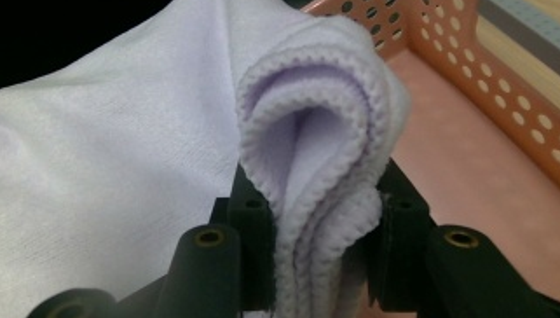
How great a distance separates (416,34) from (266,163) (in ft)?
0.790

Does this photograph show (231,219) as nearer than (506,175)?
Yes

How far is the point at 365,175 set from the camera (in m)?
0.080

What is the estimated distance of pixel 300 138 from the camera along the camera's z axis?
0.283 ft

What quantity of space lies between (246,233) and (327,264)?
1.9 centimetres

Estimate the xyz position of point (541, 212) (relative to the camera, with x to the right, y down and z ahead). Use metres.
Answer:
(0.148, 0.030, 0.214)

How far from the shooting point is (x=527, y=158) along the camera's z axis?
0.229 meters

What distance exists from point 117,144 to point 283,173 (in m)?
0.091

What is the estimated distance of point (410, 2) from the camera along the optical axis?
261 millimetres

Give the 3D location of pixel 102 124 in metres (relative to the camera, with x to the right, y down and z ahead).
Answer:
(-0.073, -0.014, 0.154)

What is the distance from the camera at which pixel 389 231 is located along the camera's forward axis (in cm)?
7.6

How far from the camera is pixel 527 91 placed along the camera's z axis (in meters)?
0.202

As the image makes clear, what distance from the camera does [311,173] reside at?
8.0 centimetres

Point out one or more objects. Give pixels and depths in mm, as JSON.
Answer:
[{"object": "basket", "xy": [538, 147], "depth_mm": 216}]

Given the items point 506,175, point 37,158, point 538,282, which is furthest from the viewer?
point 506,175

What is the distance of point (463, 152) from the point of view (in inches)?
9.64

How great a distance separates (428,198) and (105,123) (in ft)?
0.625

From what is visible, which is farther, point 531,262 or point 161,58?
point 531,262
